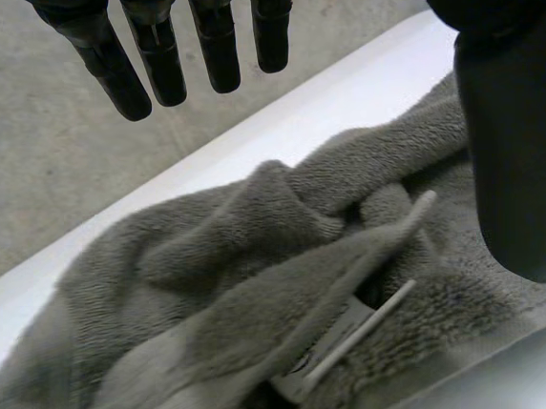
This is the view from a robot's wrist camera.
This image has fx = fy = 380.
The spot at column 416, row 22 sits 32 inches from the camera.
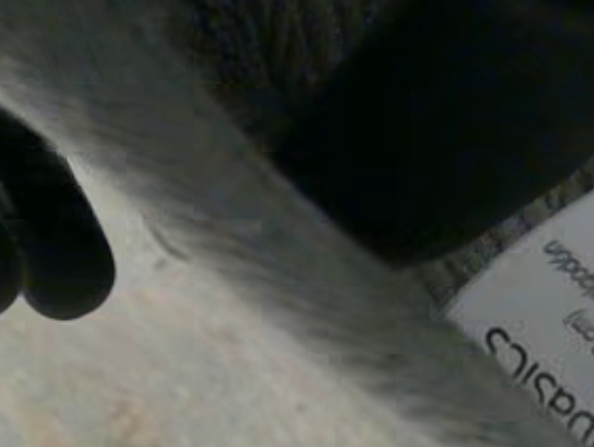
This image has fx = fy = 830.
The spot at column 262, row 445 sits 26 inches from the camera.
